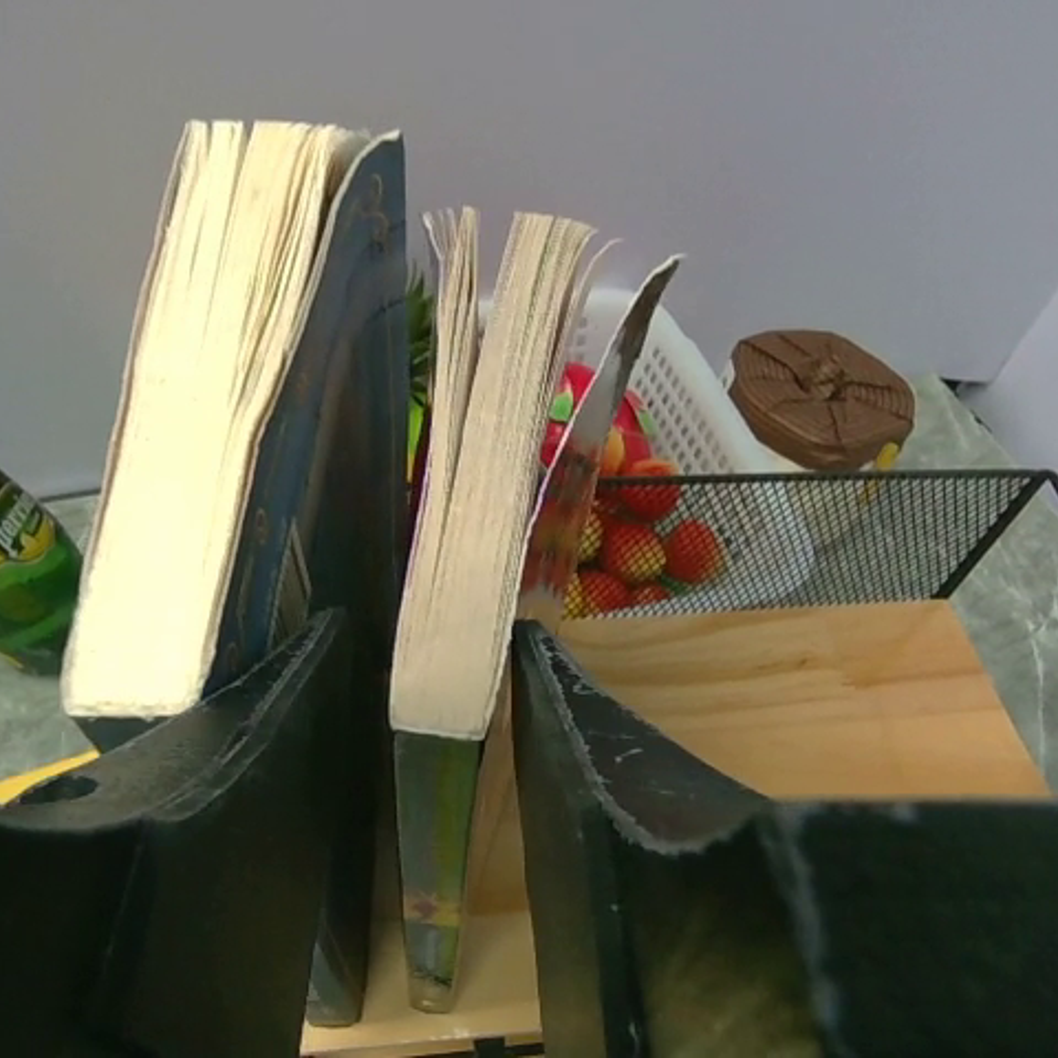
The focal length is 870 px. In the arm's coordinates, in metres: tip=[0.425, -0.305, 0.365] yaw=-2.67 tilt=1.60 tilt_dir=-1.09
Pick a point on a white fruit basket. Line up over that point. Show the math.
White fruit basket: pixel (704, 435)
Spot straight below the gripper: (430, 637)
Offset right in the image ≈ 0.173 m
Offset up in the image ≈ 0.322 m
Image right, in the arm's axes = (cos(yaw), sin(yaw)) = (cos(-2.67), sin(-2.67)) = (-0.891, -0.454)
Image up, in the arm's axes = (-sin(yaw), cos(yaw)) = (0.454, -0.891)
Move = offset right * image right + offset up * image up = 0.173 * (-0.891, -0.454) + 0.322 * (0.454, -0.891) = (-0.008, -0.365) m
Goal = tip + move = (0.425, -0.305) + (-0.008, -0.365) = (0.417, -0.670) m
Length of the move = sqrt((-0.008)^2 + (-0.365)^2) = 0.365 m
Lined up before moving (within 0.02 m)? 0.365 >= 0.02, so no
